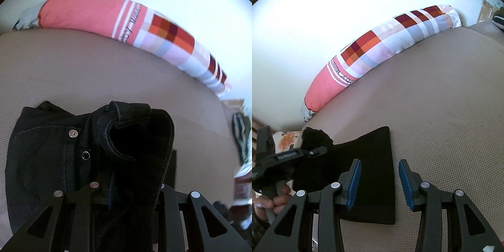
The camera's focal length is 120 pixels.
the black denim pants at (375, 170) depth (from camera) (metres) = 0.227
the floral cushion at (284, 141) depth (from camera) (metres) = 0.712
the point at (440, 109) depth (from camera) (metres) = 0.213
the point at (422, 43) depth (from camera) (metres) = 0.370
